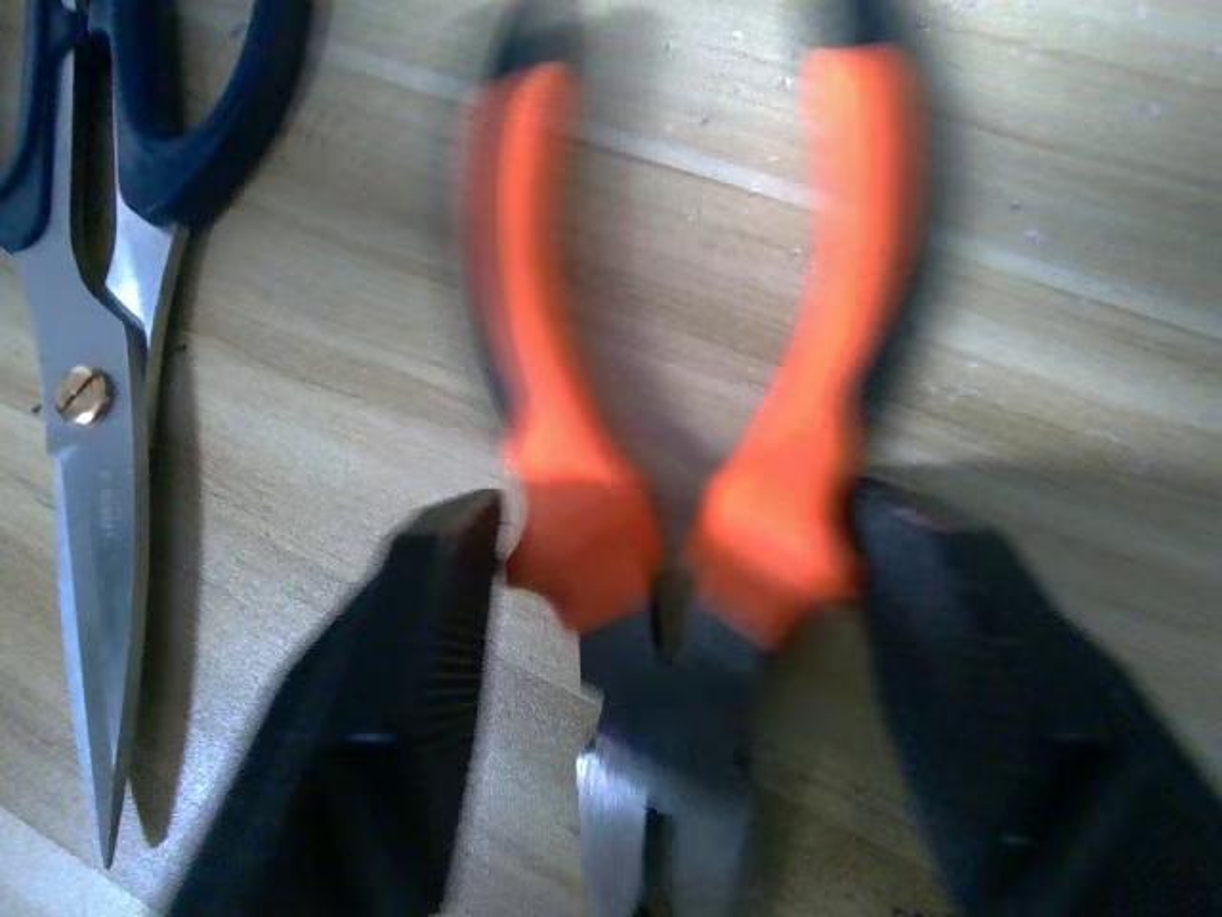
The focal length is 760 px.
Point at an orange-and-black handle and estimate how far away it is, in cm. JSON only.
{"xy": [770, 549], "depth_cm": 9.3}
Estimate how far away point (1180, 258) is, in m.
0.099
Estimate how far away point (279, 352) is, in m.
0.130
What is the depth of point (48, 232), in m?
0.131
